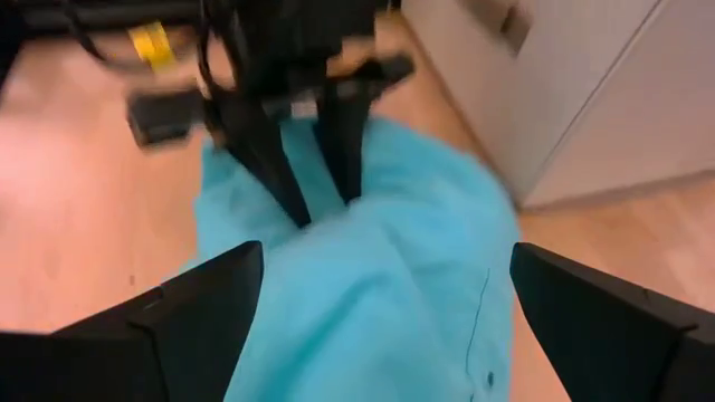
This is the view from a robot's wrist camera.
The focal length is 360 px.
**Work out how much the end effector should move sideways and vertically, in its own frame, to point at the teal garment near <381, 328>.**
right 0.3 cm, then down 6.5 cm

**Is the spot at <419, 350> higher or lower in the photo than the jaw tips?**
lower

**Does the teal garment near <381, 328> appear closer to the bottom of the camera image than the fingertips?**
yes

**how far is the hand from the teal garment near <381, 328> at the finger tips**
8.0 cm

